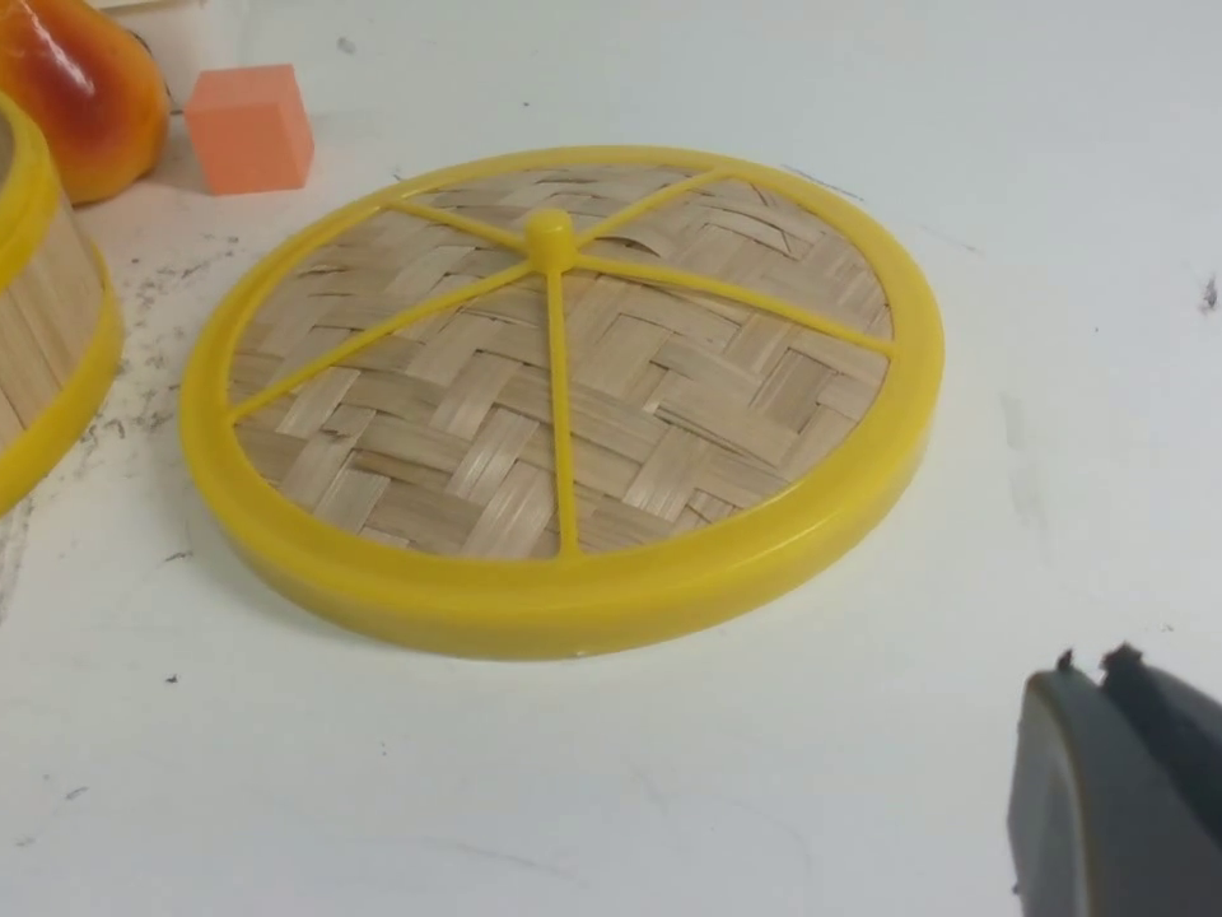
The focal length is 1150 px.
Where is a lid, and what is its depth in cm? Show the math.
Position in the image: (560, 386)
Edges: (186, 454), (941, 350)
Span in pixels = √((941 - 186)² + (454 - 350)²) = 762 px
Actual span ≈ 21.1 cm
Depth = focal length × actual span / span in pixels = 1150 × 21.1 / 762 = 31.8 cm
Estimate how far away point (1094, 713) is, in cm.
10.4
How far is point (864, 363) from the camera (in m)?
0.31
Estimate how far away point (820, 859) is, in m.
0.24
